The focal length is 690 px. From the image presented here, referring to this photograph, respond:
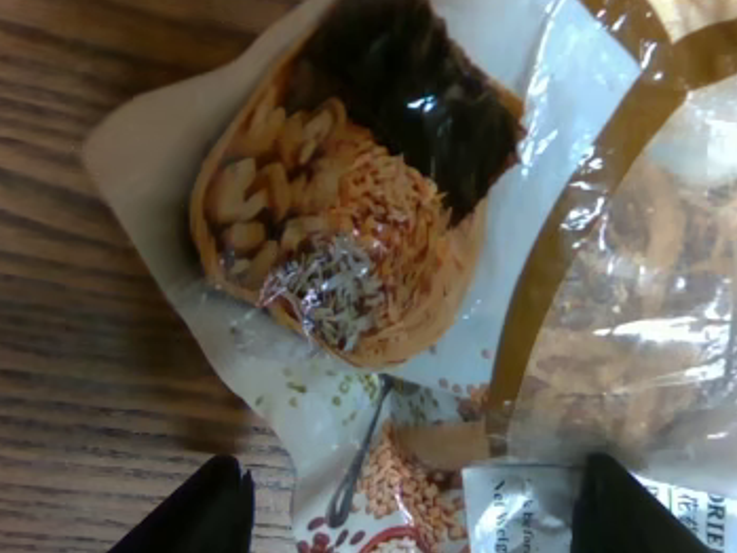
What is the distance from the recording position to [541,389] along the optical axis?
0.095m

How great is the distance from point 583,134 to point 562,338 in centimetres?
2.8

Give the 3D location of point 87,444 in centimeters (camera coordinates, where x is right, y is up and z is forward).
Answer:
(-4.2, -2.5, 10.7)

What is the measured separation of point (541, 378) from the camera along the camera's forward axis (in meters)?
0.094

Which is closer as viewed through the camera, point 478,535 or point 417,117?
point 417,117

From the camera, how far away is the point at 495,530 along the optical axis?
0.322ft

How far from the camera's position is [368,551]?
10.0cm

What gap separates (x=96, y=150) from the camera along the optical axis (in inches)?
3.59

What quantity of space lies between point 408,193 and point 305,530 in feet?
0.182

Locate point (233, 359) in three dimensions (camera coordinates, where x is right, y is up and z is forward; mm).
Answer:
(-17, -11, 91)

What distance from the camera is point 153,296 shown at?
101mm

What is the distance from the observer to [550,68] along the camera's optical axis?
0.279ft

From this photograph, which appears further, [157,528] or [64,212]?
[64,212]

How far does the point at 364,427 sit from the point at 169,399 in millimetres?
31

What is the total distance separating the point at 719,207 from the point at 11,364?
106mm

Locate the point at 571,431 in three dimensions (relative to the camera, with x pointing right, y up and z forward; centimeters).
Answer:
(2.9, -2.2, 9.8)

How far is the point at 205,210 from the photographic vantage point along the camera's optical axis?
0.080 metres

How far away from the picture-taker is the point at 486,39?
8.3cm

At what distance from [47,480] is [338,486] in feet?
0.150

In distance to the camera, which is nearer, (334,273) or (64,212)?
(334,273)

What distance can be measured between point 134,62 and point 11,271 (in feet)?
0.112
